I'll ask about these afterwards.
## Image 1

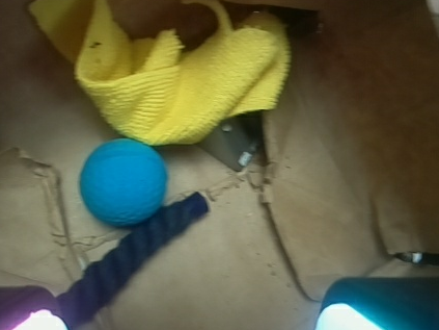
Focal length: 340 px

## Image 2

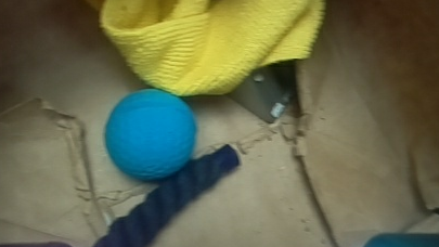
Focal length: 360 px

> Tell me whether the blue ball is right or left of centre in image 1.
left
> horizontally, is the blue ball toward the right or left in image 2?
left
